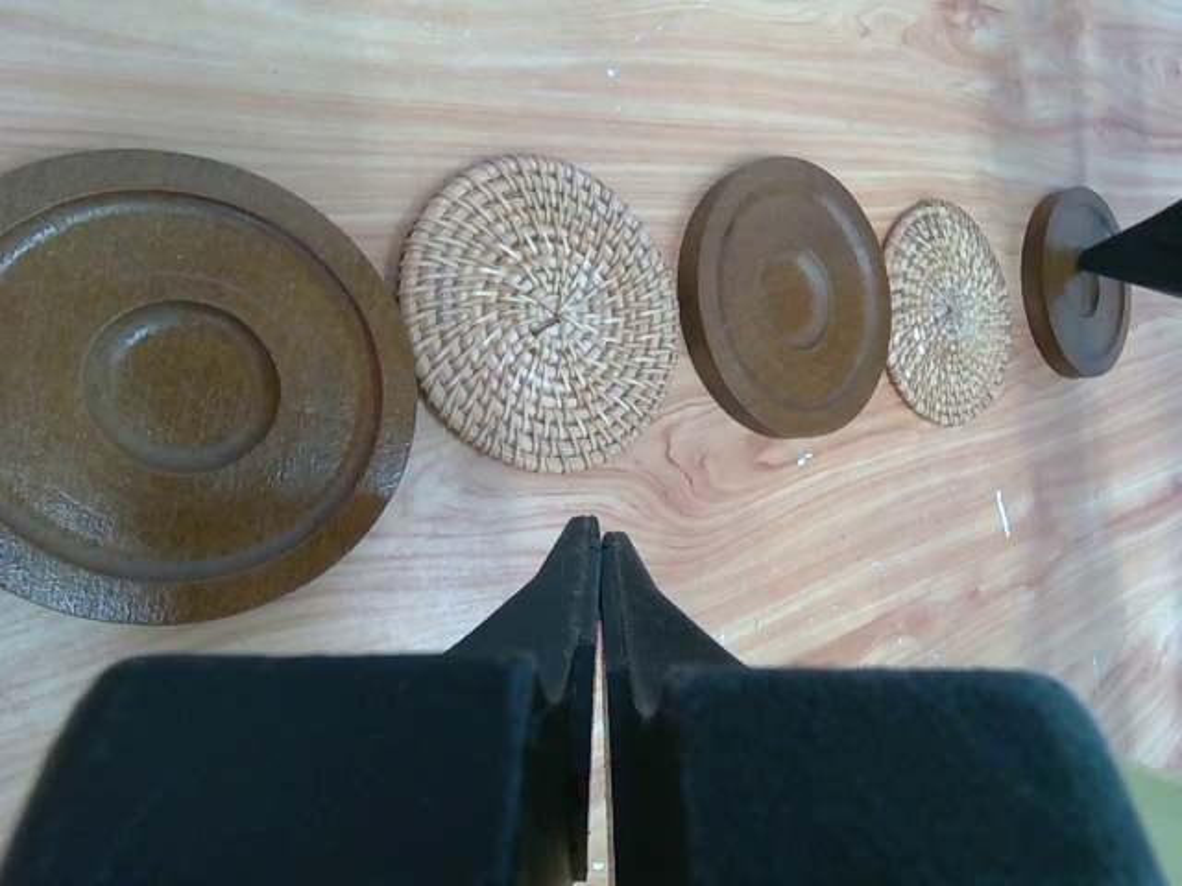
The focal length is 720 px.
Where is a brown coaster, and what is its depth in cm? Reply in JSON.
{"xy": [207, 405], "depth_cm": 17.3}
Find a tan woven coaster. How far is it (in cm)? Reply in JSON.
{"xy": [536, 290], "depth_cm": 22.3}
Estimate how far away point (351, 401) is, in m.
0.188
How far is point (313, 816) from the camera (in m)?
0.030
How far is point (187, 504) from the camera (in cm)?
16.8
